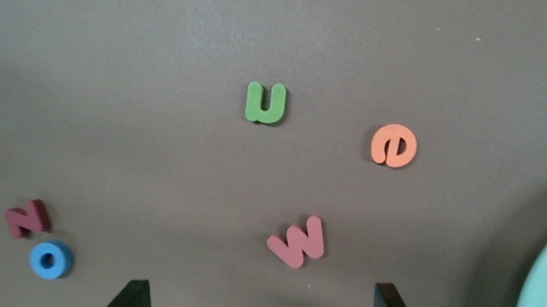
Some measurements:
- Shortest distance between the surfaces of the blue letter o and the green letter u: 15 cm
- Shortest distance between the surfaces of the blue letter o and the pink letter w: 13 cm
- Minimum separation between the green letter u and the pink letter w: 6 cm
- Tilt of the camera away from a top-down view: 9 deg
